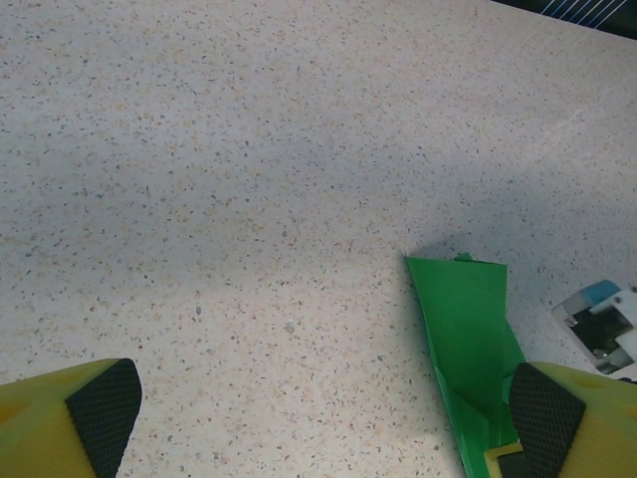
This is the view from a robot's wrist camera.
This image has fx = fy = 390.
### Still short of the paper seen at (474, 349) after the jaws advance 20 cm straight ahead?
No

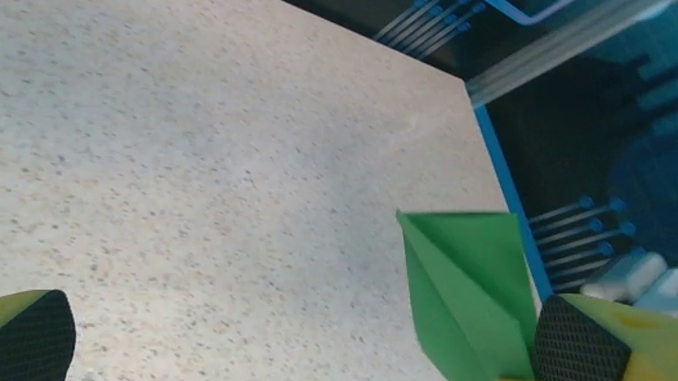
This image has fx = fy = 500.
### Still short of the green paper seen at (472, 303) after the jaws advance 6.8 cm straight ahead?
Yes

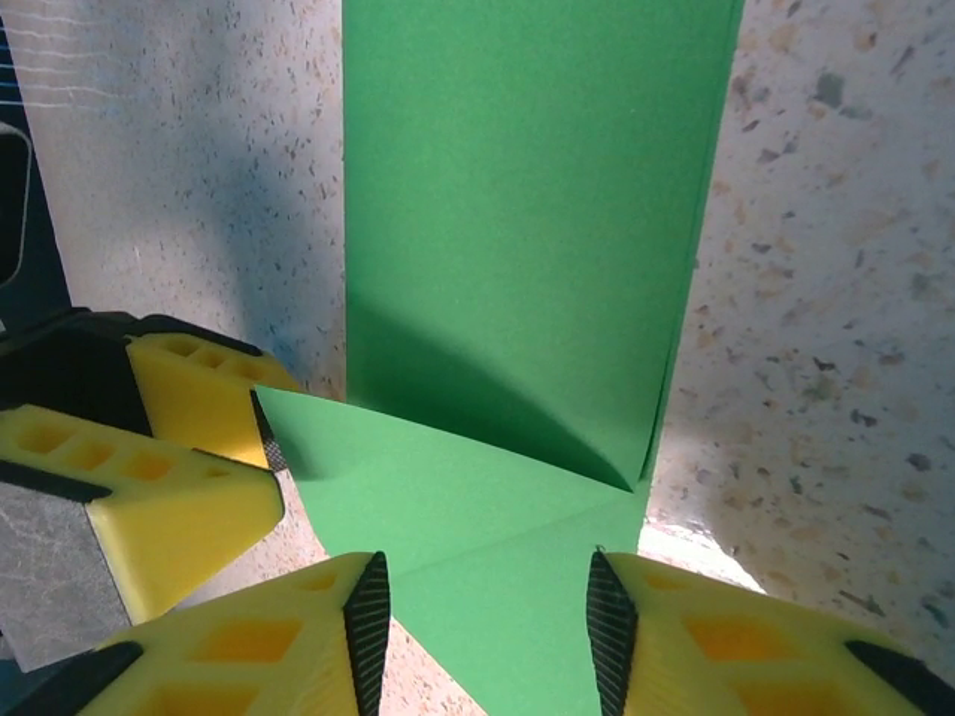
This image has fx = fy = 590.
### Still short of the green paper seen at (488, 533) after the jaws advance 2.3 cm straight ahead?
Yes

